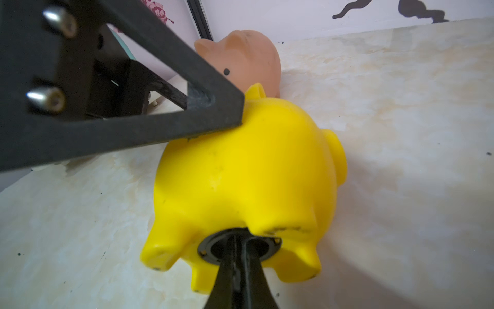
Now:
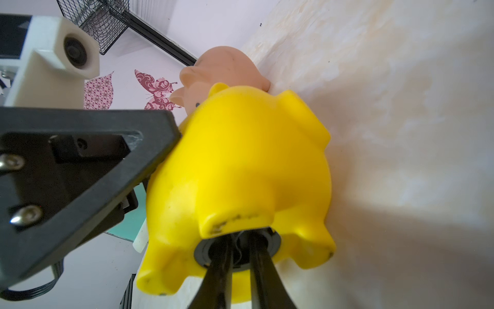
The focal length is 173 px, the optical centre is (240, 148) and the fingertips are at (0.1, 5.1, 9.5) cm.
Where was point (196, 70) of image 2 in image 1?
[248, 42]
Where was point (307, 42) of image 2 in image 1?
[325, 89]
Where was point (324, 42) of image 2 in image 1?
[339, 100]
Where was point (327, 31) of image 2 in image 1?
[344, 94]
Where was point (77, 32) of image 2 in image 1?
out of view
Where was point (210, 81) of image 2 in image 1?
[251, 61]
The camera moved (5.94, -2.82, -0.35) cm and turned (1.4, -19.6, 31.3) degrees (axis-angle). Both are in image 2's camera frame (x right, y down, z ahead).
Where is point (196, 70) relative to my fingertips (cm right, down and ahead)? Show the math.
Same point in image 1: (248, 42)
Lens distortion: small
With the camera's turn undone = (248, 42) rotated by (-1.4, 19.6, -31.3) degrees = (249, 41)
Parallax in x = 249 − 196 = 53 px
Pixels from centre = 249 − 240 = 9 px
Depth = (focal length × move right − pixels from centre × move ahead) ÷ parallax = (173 × 5.94 − 9 × (-0.35)) ÷ 53 = (1027.62 − (-3.15)) ÷ 53 = 1030.77 ÷ 53 = 19.4 cm
Right of the camera ≈ -4.9 cm
Down from the camera ≈ -8.2 cm
Offset = (right, down, depth) − fingertips = (-4.9, -8.2, 19.4) − (0.1, 5.1, 9.5) = (-5.0, -13.3, 9.9) cm
Between the fingers? no
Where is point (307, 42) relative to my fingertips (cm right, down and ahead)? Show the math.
Same point in image 1: (325, 89)
Lens distortion: small
With the camera's turn undone = (325, 89) rotated by (-1.4, 19.6, -31.3) degrees = (354, 20)
Parallax in x = 354 − 307 = 47 px
Pixels from centre = 354 − 240 = 114 px
Depth = (focal length × move right − pixels from centre × move ahead) ÷ parallax = (173 × 5.94 − 114 × (-0.35)) ÷ 47 = (1027.62 − (-39.9)) ÷ 47 = 1067.52 ÷ 47 = 22.7 cm
Right of the camera ≈ 8.8 cm
Down from the camera ≈ -13.0 cm
Offset = (right, down, depth) − fingertips = (8.8, -13.0, 22.7) − (0.1, 5.1, 9.5) = (8.7, -18.1, 13.2) cm
Between the fingers? no
